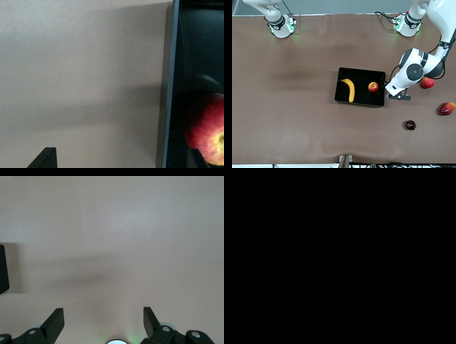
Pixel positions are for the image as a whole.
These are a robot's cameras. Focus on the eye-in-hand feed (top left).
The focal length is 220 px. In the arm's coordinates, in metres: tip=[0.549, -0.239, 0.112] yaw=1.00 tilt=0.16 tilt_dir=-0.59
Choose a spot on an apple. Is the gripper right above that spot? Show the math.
Apple: at (221, 131)
Going straight down, the gripper lands at: (127, 102)
Offset right in the image ~ 0.094 m
Offset up in the image ~ -0.005 m
Image right, in the arm's axes = (cos(yaw), sin(yaw)) = (cos(1.00), sin(1.00)) = (0.540, 0.841)
Image up, in the arm's axes = (-sin(yaw), cos(yaw)) = (-0.841, 0.540)
Move = offset right * image right + offset up * image up = 0.094 * (0.540, 0.841) + (-0.005) * (-0.841, 0.540) = (0.055, 0.076) m
New position = tip + move = (0.549, -0.239) + (0.055, 0.076) = (0.604, -0.163) m
Length of the move = sqrt(0.055**2 + 0.076**2) = 0.094 m
Lined up (within 0.02 m)? 0.094 >= 0.02, so no
